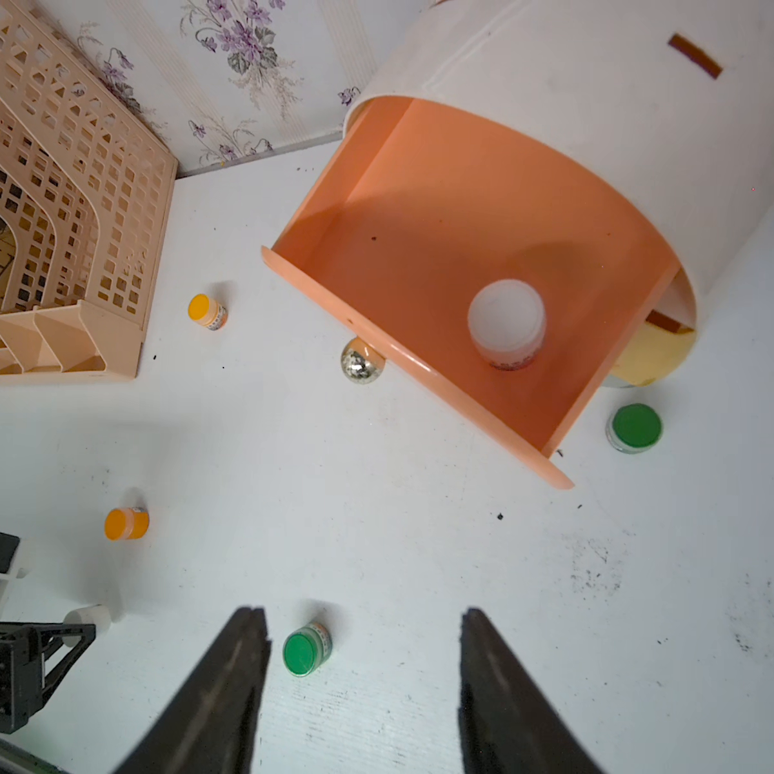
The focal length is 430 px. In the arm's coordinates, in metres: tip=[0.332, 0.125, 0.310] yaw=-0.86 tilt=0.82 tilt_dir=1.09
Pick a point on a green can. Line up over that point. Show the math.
Green can: at (309, 646)
Going straight down, the gripper lands at: (485, 548)
Gap right in the image ~ -0.147 m
Gap up in the image ~ -0.076 m
Image right, in the arm's axes = (cos(yaw), sin(yaw)) = (cos(-0.86), sin(-0.86)) = (0.652, -0.758)
Image up, in the arm's axes = (-sin(yaw), cos(yaw)) = (0.758, 0.652)
Move = gap right * image right + gap up * image up = -0.147 * (0.652, -0.758) + (-0.076) * (0.758, 0.652) = (-0.153, 0.062) m
New position = tip + move = (0.332, 0.125) + (-0.153, 0.062) = (0.179, 0.187) m
Length of the move = sqrt((-0.153)**2 + 0.062**2) = 0.165 m
Lined up before the move (within 0.02 m)? 0.165 >= 0.02, so no
